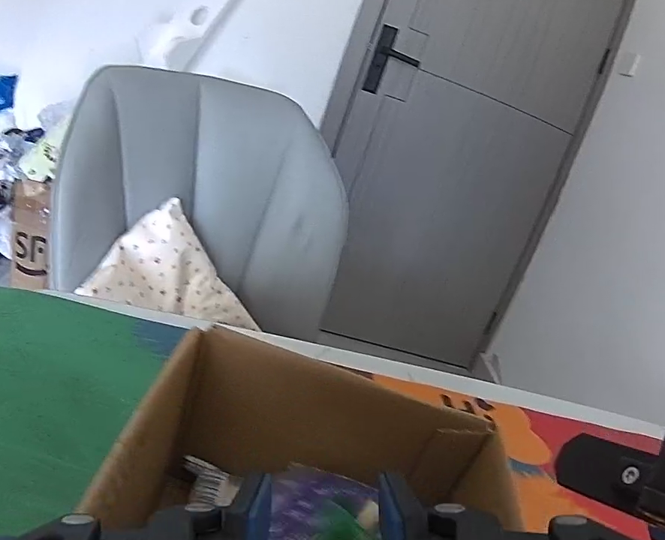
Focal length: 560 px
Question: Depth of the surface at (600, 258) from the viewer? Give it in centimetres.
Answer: 154.3 centimetres, roughly.

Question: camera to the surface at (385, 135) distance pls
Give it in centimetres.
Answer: Approximately 178.7 centimetres.

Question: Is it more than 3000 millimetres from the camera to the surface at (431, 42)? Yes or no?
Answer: no

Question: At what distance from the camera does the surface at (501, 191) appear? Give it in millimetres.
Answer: I'd estimate 1880 millimetres.

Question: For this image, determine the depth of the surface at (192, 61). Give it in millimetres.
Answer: The camera is 1648 millimetres from the surface at (192, 61).

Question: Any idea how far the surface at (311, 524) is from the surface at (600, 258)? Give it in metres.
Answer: Approximately 1.574 metres.

